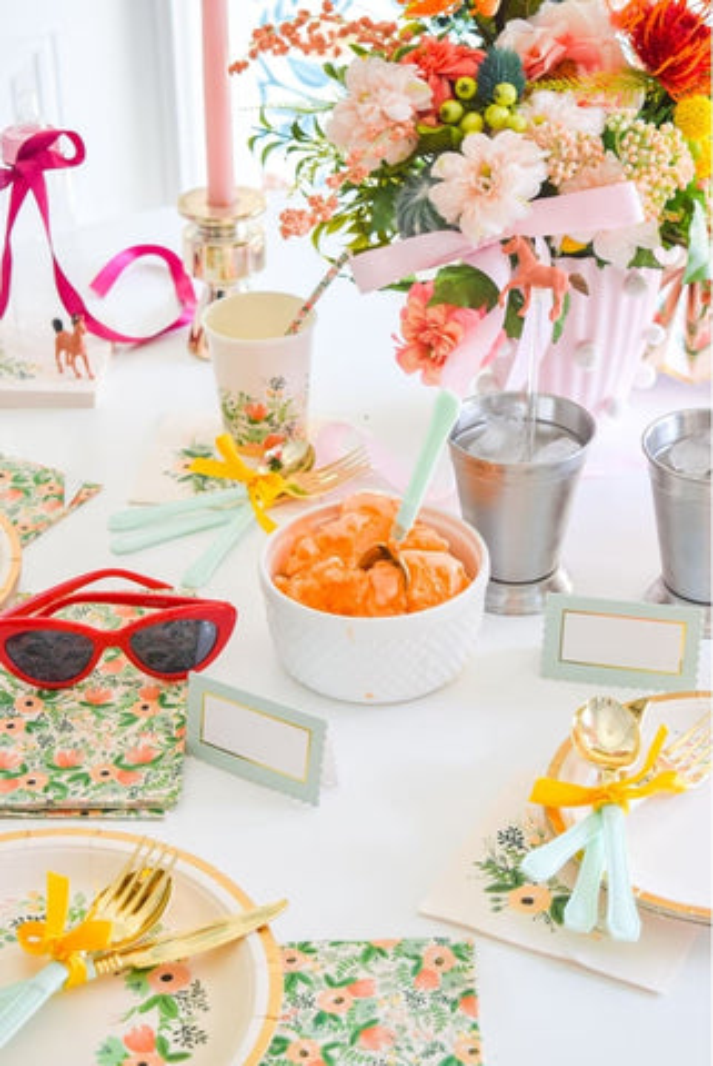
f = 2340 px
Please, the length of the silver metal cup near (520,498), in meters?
0.13 meters
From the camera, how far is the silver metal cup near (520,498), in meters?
1.33 meters
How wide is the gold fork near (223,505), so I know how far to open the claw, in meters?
0.02 meters
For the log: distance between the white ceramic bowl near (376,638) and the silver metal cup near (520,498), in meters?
0.14 meters
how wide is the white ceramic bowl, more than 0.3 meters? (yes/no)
no
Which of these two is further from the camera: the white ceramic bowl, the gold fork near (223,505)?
the gold fork
